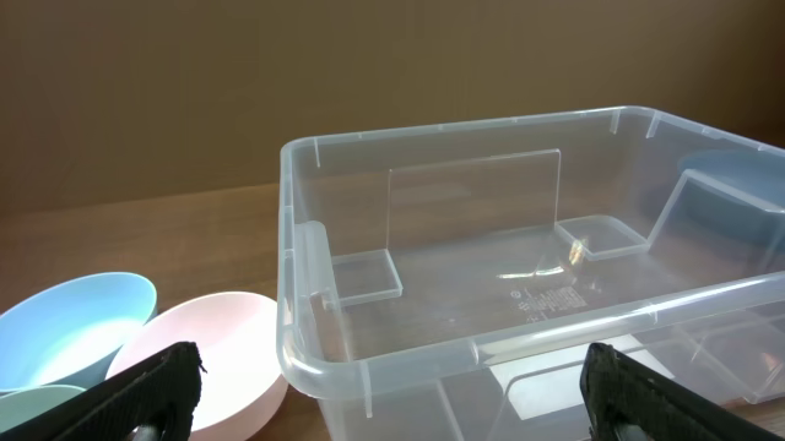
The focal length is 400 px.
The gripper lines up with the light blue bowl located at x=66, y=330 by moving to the left.
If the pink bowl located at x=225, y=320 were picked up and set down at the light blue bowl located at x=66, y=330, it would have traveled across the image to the left.
